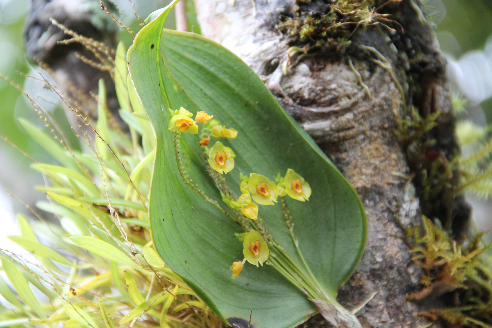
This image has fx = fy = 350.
Calculate the distance from the narrow grass-like leaf at pixel (103, 126) to the flower stem at pixel (295, 241).
8.1 centimetres
The flower stem at pixel (295, 241) vs the narrow grass-like leaf at pixel (103, 126), which is nearer the lens?
the flower stem
Looking at this photo, what's the depth of pixel (421, 28)?
11.7 centimetres
How far does pixel (262, 244) lie from the point of view of this shot?
8.9 centimetres
How much distance separates the camera from pixel (365, 65)?
10.6 centimetres
distance camera pixel (234, 252)
9.2 centimetres
